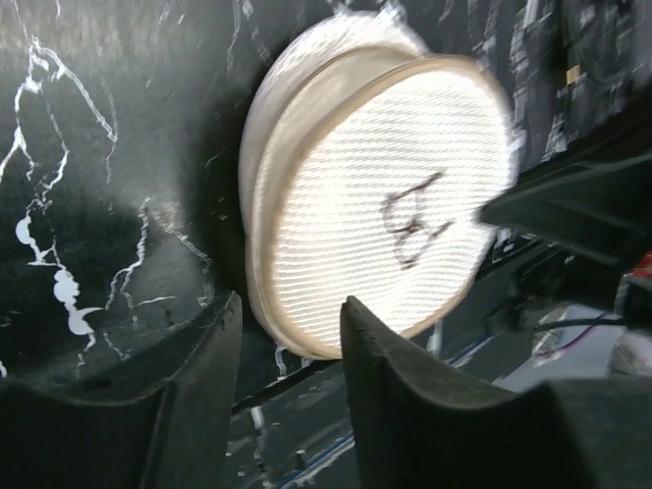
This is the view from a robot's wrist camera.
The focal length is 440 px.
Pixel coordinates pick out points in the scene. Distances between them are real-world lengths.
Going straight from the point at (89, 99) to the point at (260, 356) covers 15 cm.
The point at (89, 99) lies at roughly 16 cm from the camera.
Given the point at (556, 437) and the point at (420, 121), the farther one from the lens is the point at (420, 121).
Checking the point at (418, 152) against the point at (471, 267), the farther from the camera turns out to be the point at (471, 267).
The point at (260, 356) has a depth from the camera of 24 cm.
